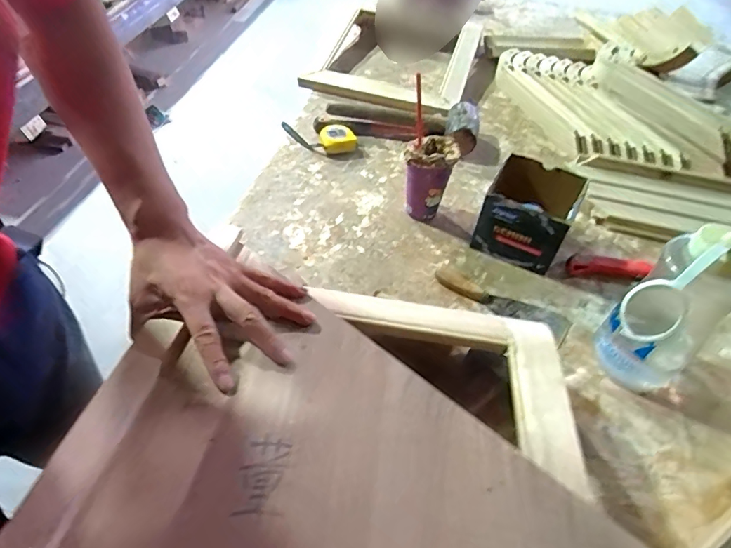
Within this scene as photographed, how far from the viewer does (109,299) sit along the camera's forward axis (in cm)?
193.1

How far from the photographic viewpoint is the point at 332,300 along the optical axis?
0.525 meters

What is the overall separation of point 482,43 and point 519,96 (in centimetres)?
22.1

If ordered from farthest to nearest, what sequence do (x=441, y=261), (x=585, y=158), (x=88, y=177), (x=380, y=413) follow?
(x=88, y=177)
(x=585, y=158)
(x=441, y=261)
(x=380, y=413)

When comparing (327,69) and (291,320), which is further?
(327,69)

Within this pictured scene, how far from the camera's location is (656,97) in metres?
0.873

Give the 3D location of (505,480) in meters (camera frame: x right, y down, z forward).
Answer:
(0.109, 0.161, 0.371)

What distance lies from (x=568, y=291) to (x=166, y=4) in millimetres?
1975

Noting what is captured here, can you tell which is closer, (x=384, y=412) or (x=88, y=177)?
(x=384, y=412)

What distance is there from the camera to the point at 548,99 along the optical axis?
0.952 metres

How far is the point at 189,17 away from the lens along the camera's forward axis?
7.700 ft

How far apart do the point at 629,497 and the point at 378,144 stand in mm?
699

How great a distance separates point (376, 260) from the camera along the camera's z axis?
0.751 metres

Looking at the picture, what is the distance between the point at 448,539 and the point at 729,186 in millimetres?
810

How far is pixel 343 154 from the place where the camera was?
0.890 m

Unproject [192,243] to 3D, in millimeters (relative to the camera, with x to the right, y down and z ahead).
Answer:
(-170, -30, 468)

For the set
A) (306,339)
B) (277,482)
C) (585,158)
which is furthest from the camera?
(585,158)

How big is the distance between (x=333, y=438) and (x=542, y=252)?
0.466 m

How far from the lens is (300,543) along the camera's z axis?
1.073 ft

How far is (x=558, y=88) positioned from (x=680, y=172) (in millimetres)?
306

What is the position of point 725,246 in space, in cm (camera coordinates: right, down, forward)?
(34.3, -2.6, 45.5)

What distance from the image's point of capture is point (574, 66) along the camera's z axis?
1.018 m

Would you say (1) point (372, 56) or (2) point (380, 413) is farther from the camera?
(1) point (372, 56)
